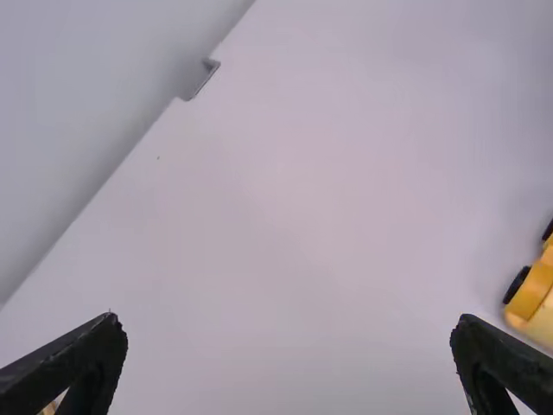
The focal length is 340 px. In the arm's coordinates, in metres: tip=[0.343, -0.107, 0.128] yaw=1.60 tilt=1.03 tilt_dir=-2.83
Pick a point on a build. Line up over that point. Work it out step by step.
Build: at (530, 298)
Going straight down, the gripper lands at: (388, 369)
Gap right in the picture ≈ 0.086 m
Gap up in the picture ≈ 0.031 m
Picture right, in the arm's axes = (cos(yaw), sin(yaw)) = (cos(1.60), sin(1.60)) = (-0.029, 1.000)
Picture up, in the arm's axes = (-sin(yaw), cos(yaw)) = (-1.000, -0.029)
Move = gap right × picture right + gap up × picture up = 0.086 × (-0.029, 1.000) + 0.031 × (-1.000, -0.029) = (-0.033, 0.085) m
Target = tip + move = (0.343, -0.107) + (-0.033, 0.085) = (0.310, -0.022) m
Distance to move = √((-0.033)² + 0.085²) = 0.091 m
Already lined up (within 0.02 m)? 0.091 ≥ 0.02, so no
